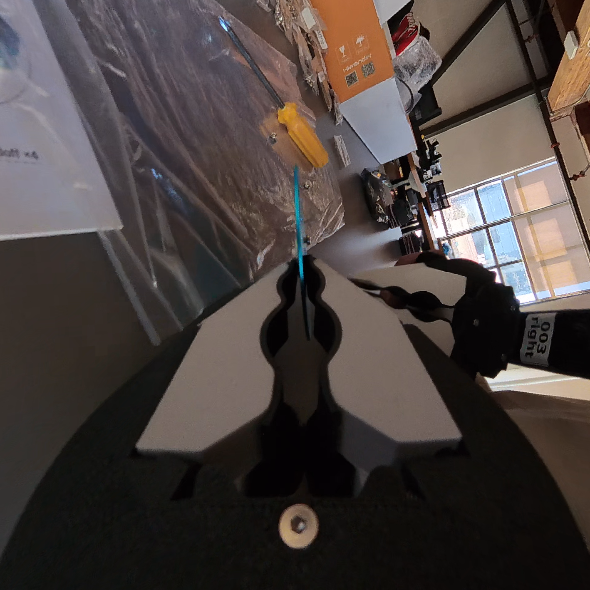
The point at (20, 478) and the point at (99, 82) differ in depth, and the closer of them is the point at (20, 478).
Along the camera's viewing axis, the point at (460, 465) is 0.061 meters out.
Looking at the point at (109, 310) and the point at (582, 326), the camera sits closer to the point at (109, 310).
